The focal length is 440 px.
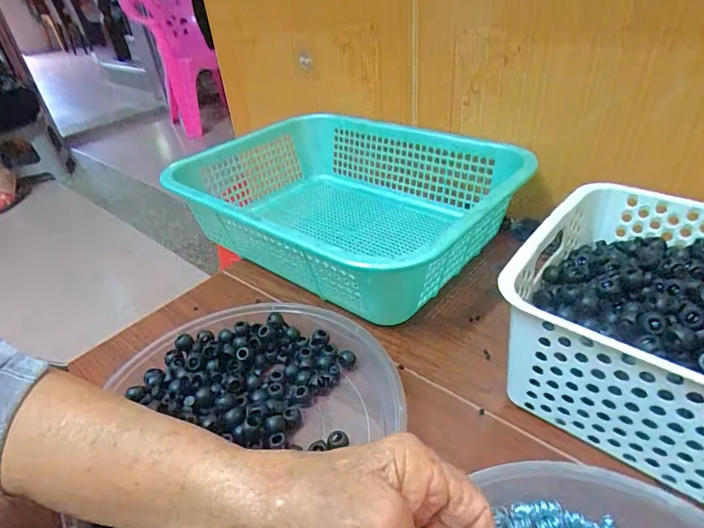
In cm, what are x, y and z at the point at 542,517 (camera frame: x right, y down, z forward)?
(11.5, 15.3, 26.4)

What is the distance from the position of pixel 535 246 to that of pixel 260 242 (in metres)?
0.288

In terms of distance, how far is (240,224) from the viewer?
49.0cm

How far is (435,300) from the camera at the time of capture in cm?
45.6

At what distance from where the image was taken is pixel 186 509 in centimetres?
18.9

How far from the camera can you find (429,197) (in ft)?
2.096

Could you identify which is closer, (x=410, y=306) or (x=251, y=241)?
(x=410, y=306)

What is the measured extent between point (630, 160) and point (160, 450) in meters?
0.554

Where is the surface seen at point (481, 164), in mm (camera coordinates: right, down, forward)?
(172, -132, 582)

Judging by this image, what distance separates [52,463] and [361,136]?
1.979 ft

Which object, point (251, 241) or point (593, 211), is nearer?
point (593, 211)

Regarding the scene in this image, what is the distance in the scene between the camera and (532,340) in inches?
11.55

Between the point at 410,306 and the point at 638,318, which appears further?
the point at 410,306

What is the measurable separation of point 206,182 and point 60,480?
0.481m

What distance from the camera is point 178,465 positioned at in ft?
0.636

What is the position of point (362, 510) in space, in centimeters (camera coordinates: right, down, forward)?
(0.4, 9.7, 17.2)

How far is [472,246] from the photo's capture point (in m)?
0.491

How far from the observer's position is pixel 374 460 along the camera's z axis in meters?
0.190

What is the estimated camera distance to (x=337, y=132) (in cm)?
74.1

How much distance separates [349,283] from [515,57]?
14.36 inches

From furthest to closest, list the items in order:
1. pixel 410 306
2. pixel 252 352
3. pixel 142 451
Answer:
pixel 410 306
pixel 252 352
pixel 142 451

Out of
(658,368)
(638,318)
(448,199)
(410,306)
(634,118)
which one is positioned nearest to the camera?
(658,368)
